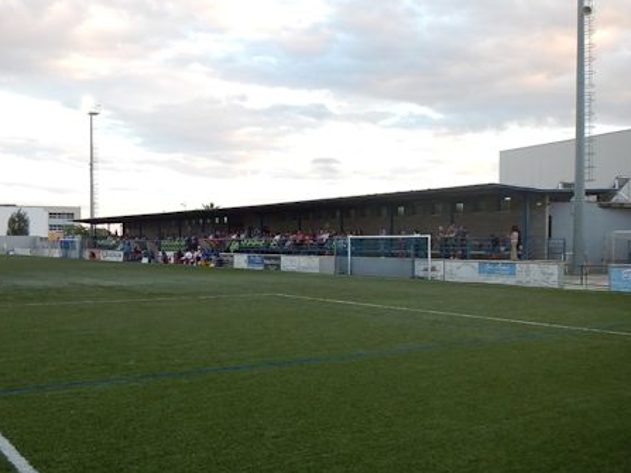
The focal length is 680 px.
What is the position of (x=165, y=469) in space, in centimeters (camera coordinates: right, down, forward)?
(-105, 163, 465)

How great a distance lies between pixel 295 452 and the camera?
16.6ft

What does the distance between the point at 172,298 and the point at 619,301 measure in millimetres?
12381

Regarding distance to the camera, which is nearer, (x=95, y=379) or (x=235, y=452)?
(x=235, y=452)

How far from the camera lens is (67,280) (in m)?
27.5

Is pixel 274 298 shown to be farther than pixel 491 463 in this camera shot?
Yes

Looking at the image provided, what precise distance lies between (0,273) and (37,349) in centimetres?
2574

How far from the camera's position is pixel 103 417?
237 inches

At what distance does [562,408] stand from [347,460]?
8.81 ft

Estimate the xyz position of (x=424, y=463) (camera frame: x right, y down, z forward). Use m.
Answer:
(0.78, 1.64, 4.85)

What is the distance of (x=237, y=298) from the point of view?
19.0 m

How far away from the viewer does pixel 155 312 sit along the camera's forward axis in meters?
15.3

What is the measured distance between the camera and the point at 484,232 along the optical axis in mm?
38504

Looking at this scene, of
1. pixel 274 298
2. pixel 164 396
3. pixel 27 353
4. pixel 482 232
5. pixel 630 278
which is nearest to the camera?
pixel 164 396

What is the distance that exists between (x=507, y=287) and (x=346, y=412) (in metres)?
19.6

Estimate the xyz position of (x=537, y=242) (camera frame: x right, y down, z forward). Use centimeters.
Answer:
(1148, 31, 3555)

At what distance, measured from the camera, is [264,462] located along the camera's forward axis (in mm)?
4827

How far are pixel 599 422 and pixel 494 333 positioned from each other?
5.89 m

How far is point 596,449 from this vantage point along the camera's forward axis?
207 inches

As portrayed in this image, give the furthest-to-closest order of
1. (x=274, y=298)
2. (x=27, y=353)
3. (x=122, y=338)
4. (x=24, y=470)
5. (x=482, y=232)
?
(x=482, y=232), (x=274, y=298), (x=122, y=338), (x=27, y=353), (x=24, y=470)

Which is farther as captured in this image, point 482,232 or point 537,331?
point 482,232

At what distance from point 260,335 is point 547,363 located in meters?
4.67

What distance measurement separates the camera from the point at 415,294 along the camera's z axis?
2083 centimetres
